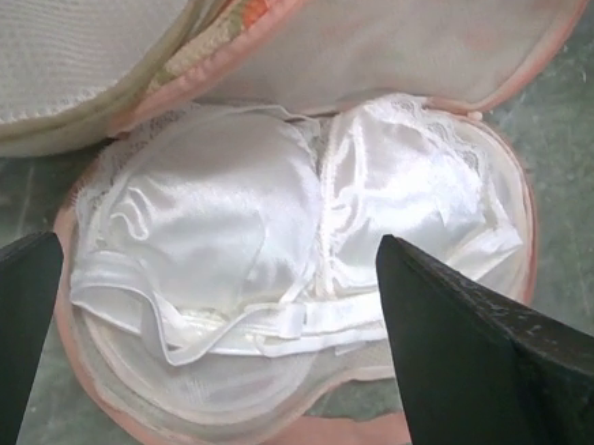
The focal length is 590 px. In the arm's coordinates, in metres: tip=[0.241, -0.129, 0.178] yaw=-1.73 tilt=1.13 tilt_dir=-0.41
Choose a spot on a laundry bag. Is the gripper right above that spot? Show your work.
Laundry bag: pixel (288, 53)
Where the gripper would land: (102, 255)
Offset right in the image ≈ 0.095 m
Offset up in the image ≈ 0.109 m
Image right, in the arm's axes = (cos(yaw), sin(yaw)) = (cos(-1.73), sin(-1.73)) = (-0.159, -0.987)
Image up, in the arm's axes = (-sin(yaw), cos(yaw)) = (0.987, -0.159)
Move = offset right × image right + offset up × image up = 0.095 × (-0.159, -0.987) + 0.109 × (0.987, -0.159) = (0.092, -0.111) m
Target = tip + move = (0.241, -0.129) + (0.092, -0.111) = (0.333, -0.240) m
Length of the move = √(0.092² + (-0.111)²) = 0.144 m
Lined up (within 0.02 m)? 0.144 ≥ 0.02, so no
